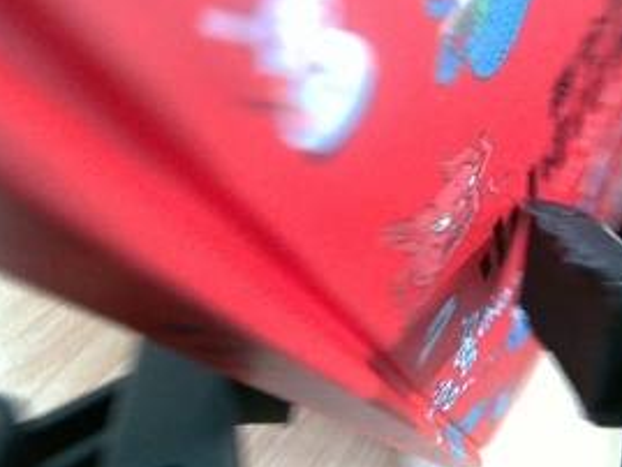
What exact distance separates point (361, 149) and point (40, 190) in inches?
1.39

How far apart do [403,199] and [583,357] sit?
0.040 metres

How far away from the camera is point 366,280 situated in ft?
0.237

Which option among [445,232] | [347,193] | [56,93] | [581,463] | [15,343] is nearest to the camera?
[56,93]

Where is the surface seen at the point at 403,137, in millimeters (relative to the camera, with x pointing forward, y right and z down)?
(65, 12, -13)

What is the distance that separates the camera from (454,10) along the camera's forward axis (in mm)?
62

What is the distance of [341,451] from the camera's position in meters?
0.217

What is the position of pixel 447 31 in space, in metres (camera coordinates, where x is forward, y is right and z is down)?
(0.063, 0.018, -0.026)

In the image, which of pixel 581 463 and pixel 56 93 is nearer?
pixel 56 93

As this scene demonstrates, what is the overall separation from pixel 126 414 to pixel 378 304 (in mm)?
37

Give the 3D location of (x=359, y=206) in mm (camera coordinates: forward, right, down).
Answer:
(65, 6, -3)

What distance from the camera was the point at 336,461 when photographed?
0.213 meters

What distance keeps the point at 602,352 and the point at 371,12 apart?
2.32 inches

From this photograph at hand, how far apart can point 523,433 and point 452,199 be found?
24.3cm

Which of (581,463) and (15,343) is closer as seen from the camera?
(15,343)

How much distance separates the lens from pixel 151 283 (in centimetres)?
4.6

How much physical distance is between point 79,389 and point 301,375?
0.146 metres

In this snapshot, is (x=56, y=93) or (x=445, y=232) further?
(x=445, y=232)

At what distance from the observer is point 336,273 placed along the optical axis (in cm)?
6.7

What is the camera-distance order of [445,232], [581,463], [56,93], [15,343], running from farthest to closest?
[581,463], [15,343], [445,232], [56,93]

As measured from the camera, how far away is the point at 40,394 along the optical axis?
17.8cm

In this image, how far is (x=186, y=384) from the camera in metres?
0.067

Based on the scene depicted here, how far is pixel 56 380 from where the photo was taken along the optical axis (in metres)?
0.183
